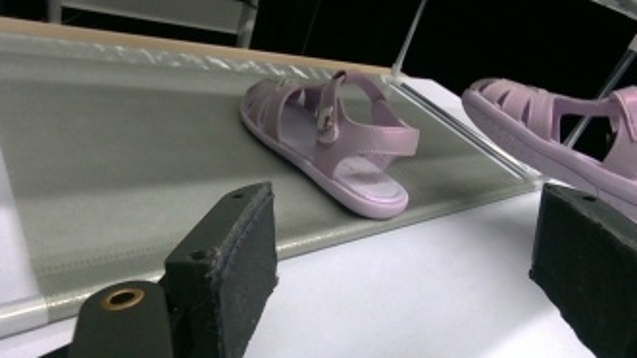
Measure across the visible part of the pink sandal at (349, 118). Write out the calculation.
True size ≈ 8.3 cm
Edge pixels: (307, 174), (375, 85)
Size in the image = √((375 − 307)² + (174 − 85)²) = 112 px
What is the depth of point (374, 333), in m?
0.212
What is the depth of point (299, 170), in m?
0.308
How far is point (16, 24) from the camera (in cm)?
33.8
